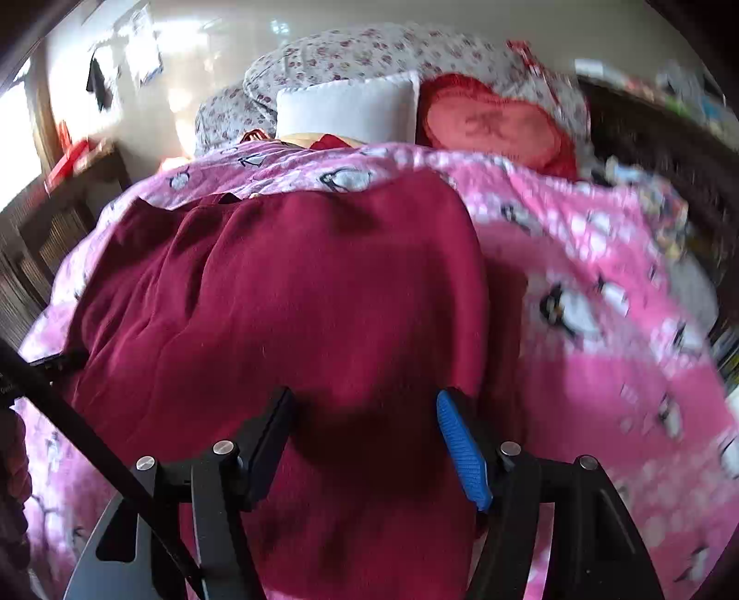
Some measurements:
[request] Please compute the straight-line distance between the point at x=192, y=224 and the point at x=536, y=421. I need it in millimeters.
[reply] 290mm
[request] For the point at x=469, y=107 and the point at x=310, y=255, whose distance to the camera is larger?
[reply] The point at x=469, y=107
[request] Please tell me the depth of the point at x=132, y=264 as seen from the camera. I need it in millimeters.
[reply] 206mm
